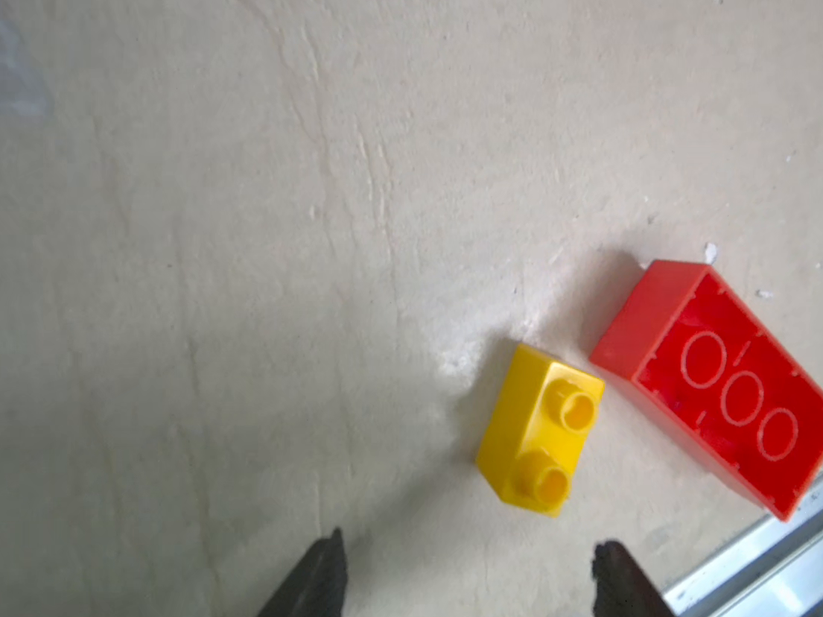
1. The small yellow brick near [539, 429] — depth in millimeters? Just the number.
112
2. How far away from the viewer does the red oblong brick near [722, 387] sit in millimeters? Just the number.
121
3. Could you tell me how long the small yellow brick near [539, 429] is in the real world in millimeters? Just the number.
32
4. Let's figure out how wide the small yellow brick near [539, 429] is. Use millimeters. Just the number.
22
